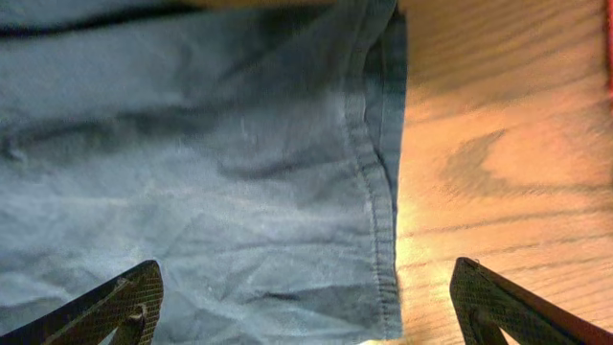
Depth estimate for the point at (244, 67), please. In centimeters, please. 17.8
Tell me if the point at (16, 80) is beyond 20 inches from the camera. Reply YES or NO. NO.
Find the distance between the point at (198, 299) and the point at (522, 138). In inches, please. 9.1
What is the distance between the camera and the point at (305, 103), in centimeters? 18.0
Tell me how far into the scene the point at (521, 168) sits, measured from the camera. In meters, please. 0.177
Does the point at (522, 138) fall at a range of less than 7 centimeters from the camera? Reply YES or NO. NO.
